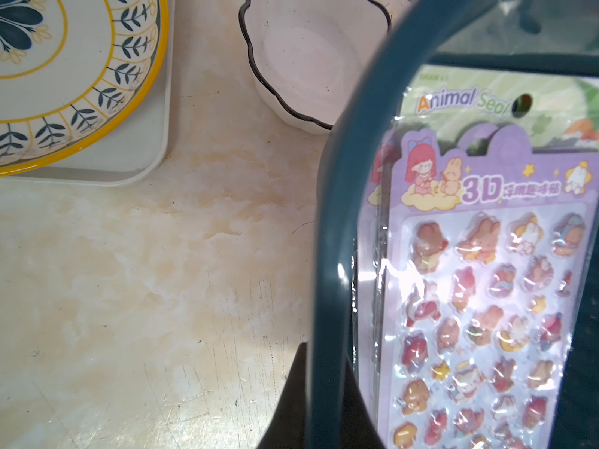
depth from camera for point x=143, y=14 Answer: Relative to the camera, point x=143, y=14 sits at a depth of 6.9 inches.
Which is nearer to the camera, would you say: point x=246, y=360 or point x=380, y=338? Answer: For point x=246, y=360 versus point x=380, y=338, closer to the camera is point x=380, y=338.
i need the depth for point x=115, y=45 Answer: The depth at point x=115, y=45 is 7.0 inches.
